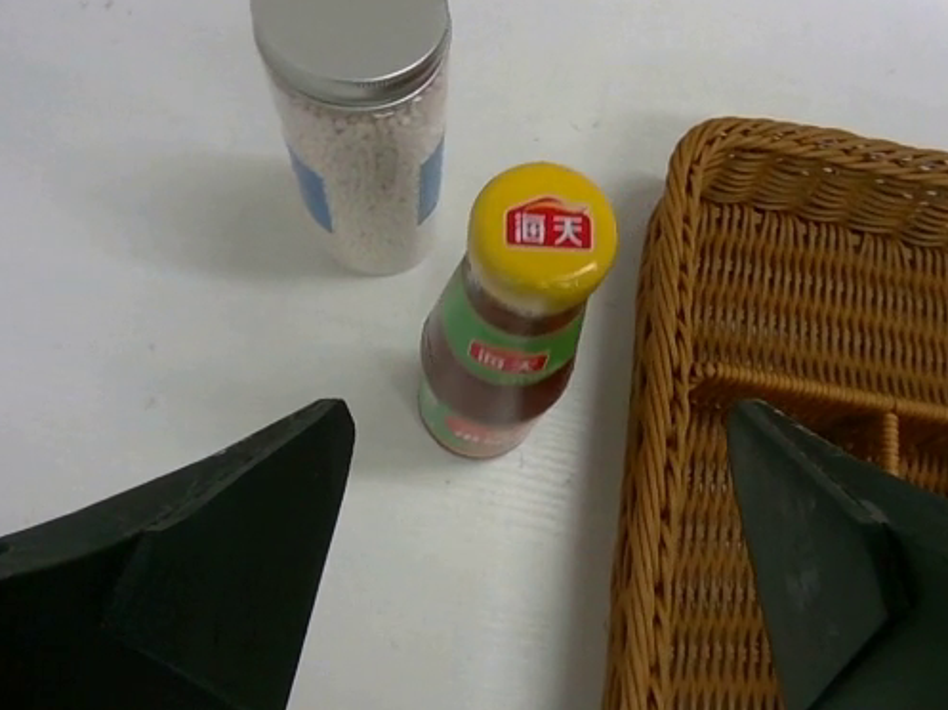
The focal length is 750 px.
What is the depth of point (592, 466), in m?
0.342
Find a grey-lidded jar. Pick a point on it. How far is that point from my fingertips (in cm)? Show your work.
Where the fingertips would meet: at (536, 418), depth: about 14.9 cm
Grey-lidded jar: at (351, 18), depth: about 21.6 cm
Forward = object depth - fingertip depth = 21.6 - 14.9 = 6.7 cm
Right of the fingertips: about -5.6 cm
Down from the fingertips: about -10.9 cm
Straight-line distance = sqrt(forward^2 + right^2 + down^2) = sqrt(6.7^2 + (-5.6)^2 + (-10.9)^2) = 14.0 cm
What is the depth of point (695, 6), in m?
0.434
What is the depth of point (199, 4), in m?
0.373
